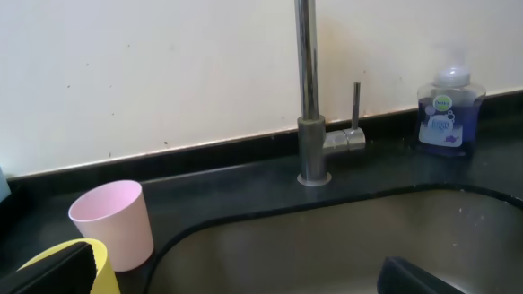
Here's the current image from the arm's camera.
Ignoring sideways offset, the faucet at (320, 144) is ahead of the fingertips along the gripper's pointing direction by 30.5 cm.
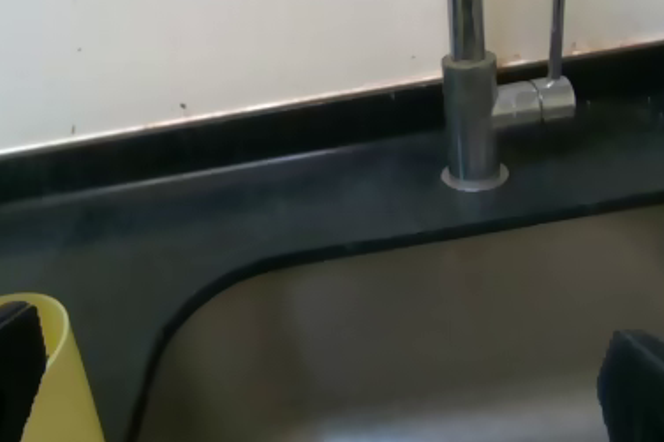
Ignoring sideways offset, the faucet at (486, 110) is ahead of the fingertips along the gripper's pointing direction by 30.4 cm.
